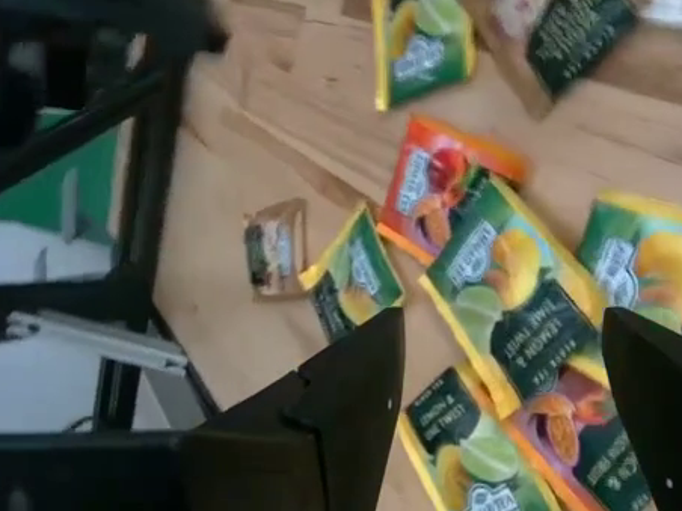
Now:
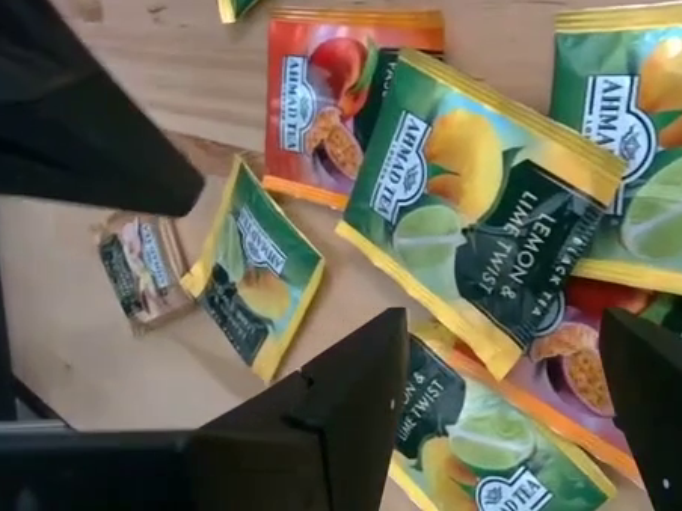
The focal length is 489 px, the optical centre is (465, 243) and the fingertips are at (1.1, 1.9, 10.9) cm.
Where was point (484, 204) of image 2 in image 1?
[519, 299]
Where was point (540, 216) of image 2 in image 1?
[553, 319]
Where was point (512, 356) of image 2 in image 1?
[514, 405]
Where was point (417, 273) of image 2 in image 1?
[465, 328]
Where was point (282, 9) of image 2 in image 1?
[421, 115]
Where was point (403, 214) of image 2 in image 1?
[466, 286]
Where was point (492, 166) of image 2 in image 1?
[531, 275]
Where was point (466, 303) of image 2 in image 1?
[493, 360]
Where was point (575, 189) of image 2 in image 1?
[579, 309]
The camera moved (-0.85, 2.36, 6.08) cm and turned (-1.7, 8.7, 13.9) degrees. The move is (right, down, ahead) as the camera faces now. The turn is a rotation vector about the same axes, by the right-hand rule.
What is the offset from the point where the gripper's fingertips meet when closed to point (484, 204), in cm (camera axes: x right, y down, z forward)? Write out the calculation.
Match in image 1: (519, 299)
Lens distortion: small
With the camera's turn undone = (519, 299) rotated by (1.7, -8.7, -13.9) degrees = (455, 279)
Parallax in y = 279 - 204 = 75 px
Pixels from centre = 279 - 243 = 36 px
Depth = (focal length × move down - pixels from centre × move ahead) / parallax = (489 × 2.36 - 36 × 6.08) / 75 = (1154.04 - 218.88) / 75 = 935.16 / 75 = 12.5 cm
Right of the camera = (x - centre x) × depth / focal length = (484 - 465) × 12.5 / 489 = 0.5 cm
Down from the camera = (y - centre y) × depth / focal length = (204 - 243) × 12.5 / 489 = -1.0 cm
Offset = (right, down, depth) - fingertips = (0.5, -1.0, 12.5) - (1.1, 1.9, 10.9) = (-0.6, -2.9, 1.6) cm
Would closing now pinch that exact spot? no
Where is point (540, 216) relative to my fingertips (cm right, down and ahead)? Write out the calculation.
Match in image 1: (553, 319)
Lens distortion: small
With the camera's turn undone = (553, 319) rotated by (1.7, -8.7, -13.9) degrees = (492, 289)
Parallax in y = 289 - 216 = 73 px
Pixels from centre = 289 - 243 = 46 px
Depth = (focal length × move down - pixels from centre × move ahead) / parallax = (489 × 2.36 - 46 × 6.08) / 73 = (1154.04 - 279.68) / 73 = 874.36 / 73 = 12.0 cm
Right of the camera = (x - centre x) × depth / focal length = (540 - 465) × 12.0 / 489 = 1.8 cm
Down from the camera = (y - centre y) × depth / focal length = (216 - 243) × 12.0 / 489 = -0.7 cm
Offset = (right, down, depth) - fingertips = (1.8, -0.7, 12.0) - (1.1, 1.9, 10.9) = (0.7, -2.6, 1.1) cm
Would closing now pinch that exact spot? no
